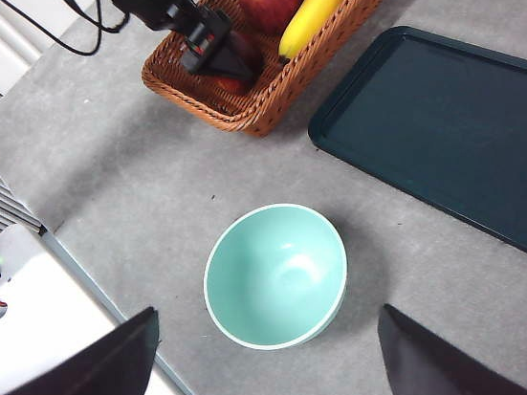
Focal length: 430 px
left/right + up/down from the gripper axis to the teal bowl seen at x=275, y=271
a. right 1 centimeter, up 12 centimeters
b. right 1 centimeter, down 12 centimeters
b. right 1 centimeter, down 12 centimeters
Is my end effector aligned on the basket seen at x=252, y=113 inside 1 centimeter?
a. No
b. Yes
a. No
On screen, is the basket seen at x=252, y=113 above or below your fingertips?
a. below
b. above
b. above
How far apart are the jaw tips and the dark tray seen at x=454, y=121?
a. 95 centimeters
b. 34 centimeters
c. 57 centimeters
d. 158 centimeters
b. 34 centimeters
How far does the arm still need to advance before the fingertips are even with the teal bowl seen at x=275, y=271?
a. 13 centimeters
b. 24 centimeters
b. 24 centimeters
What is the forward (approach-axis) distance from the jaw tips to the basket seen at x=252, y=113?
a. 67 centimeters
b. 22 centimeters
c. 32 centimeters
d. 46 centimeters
c. 32 centimeters
